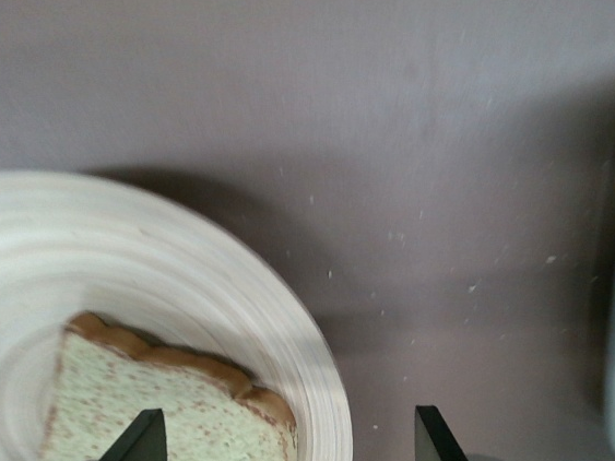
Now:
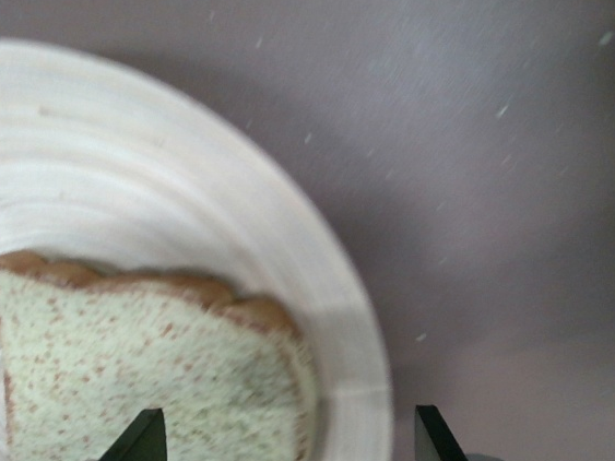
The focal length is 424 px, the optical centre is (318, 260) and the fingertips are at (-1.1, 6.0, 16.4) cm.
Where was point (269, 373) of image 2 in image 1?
[269, 451]
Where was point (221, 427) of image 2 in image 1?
out of view
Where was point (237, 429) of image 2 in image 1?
out of view
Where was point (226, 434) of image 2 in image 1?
out of view
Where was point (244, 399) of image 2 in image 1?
out of view
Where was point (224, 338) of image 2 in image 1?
[242, 420]
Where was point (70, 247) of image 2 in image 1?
[128, 318]
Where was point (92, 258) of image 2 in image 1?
[143, 329]
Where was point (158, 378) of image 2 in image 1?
[181, 435]
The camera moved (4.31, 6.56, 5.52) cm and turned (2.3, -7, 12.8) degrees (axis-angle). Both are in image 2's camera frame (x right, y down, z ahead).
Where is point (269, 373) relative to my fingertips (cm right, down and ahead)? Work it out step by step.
Match in image 1: (269, 451)
Lens distortion: small
Corrected for the turn = (269, 451) rotated by (-2.3, 7, -12.8) degrees = (366, 472)
Shift in y = 472 - 373 = 99 px
Pixels from centre = 472 - 260 = 212 px
Depth = (focal length × move down - pixels from centre × move ahead) / shift = (424 × 6.56 - 212 × 5.52) / 99 = (2781.44 - 1170.24) / 99 = 1611.2 / 99 = 16.3 cm
Right of the camera = (x - centre x) × depth / focal length = (269 - 318) × 16.3 / 424 = -1.9 cm
Down from the camera = (y - centre y) × depth / focal length = (373 - 260) × 16.3 / 424 = 4.3 cm
Offset = (right, down, depth) - fingertips = (-1.9, 4.3, 16.3) - (-1.1, 6.0, 16.4) = (-0.8, -1.7, -0.1) cm
Would the fingertips close on that exact spot? maybe
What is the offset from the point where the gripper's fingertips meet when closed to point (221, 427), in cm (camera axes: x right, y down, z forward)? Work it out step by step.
Match in image 1: out of view, so can't triangulate
Estimated depth ≈ 17.2 cm
Right of the camera = (x - centre x) × depth / focal length = (221 - 318) × 17.2 / 424 = -3.9 cm
Down from the camera = (y - centre y) × depth / focal length = (427 - 260) × 17.2 / 424 = 6.8 cm
Offset = (right, down, depth) - fingertips = (-3.9, 6.8, 17.2) - (-1.1, 6.0, 16.4) = (-2.8, 0.8, 0.8) cm
Would the fingertips close on that exact spot? maybe
